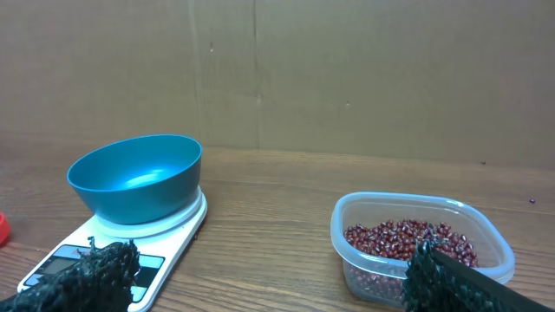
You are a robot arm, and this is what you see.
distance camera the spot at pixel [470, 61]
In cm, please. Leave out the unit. 50.4
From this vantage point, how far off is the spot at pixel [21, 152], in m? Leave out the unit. 0.673
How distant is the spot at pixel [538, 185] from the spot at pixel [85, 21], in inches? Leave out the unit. 38.1
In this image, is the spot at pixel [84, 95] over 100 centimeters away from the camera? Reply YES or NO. NO.
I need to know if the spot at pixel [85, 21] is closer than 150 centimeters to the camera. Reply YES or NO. YES.
